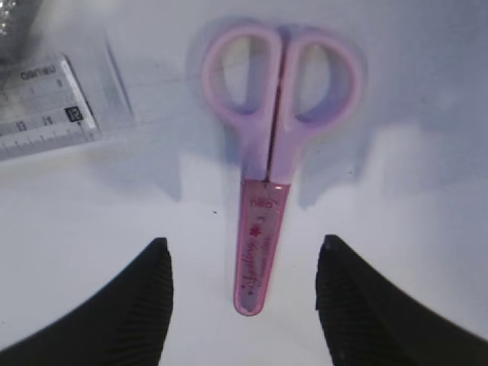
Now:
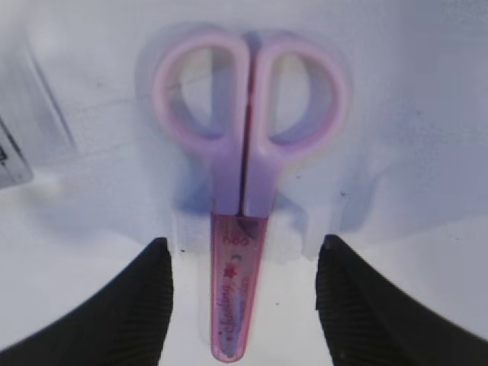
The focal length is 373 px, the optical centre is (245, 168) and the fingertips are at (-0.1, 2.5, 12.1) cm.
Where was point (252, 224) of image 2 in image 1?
[276, 190]
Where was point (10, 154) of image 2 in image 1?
[86, 116]
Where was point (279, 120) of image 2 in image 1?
[303, 101]
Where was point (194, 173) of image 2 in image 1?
[229, 143]
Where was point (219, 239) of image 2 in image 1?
[247, 201]
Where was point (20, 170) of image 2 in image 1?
[92, 130]
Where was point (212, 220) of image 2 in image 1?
[242, 185]
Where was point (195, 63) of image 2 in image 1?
[236, 50]
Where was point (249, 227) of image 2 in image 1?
[273, 192]
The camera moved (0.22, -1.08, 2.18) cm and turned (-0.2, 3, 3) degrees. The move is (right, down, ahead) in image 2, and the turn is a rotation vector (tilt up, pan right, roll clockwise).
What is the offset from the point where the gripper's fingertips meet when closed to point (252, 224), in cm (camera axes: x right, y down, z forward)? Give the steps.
Same point in image 1: (276, 190)
Lens distortion: small
Corrected for the turn = (276, 190) rotated by (0.2, -3, -3) degrees = (257, 187)
Disparity in y = 187 - 224 = -37 px
Pixels from centre = 187 - 168 = 19 px
Depth = (focal length · move down - pixels from centre · move ahead) / disparity = (373 · (-1.08) - 19 · 2.18) / (-37) = (-402.84 - 41.42) / (-37) = -444.26 / (-37) = 12.0 cm
Right of the camera = (x - centre x) · depth / focal length = (252 - 245) · 12.0 / 373 = 0.2 cm
Down from the camera = (y - centre y) · depth / focal length = (224 - 168) · 12.0 / 373 = 1.8 cm
From the fingertips = (right, down, depth) - fingertips = (0.2, 1.8, 12.0) - (-0.1, 2.5, 12.1) = (0.3, -0.7, -0.1) cm
Between the fingers? yes
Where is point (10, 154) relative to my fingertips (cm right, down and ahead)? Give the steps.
Same point in image 1: (86, 116)
Lens distortion: small
Corrected for the turn = (86, 116) rotated by (0.2, -3, -3) degrees = (60, 123)
Disparity in x = 60 - 10 = 50 px
Pixels from centre = 60 - 245 = -185 px
Depth = (focal length · move right - pixels from centre · move ahead) / disparity = (373 · 0.22 - (-185) · 2.18) / 50 = (82.06 - (-403.3)) / 50 = 485.36 / 50 = 9.7 cm
Right of the camera = (x - centre x) · depth / focal length = (10 - 245) · 9.7 / 373 = -6.1 cm
Down from the camera = (y - centre y) · depth / focal length = (154 - 168) · 9.7 / 373 = -0.4 cm
From the fingertips = (right, down, depth) - fingertips = (-6.1, -0.4, 9.7) - (-0.1, 2.5, 12.1) = (-6.0, -2.9, -2.4) cm
Between the fingers? no
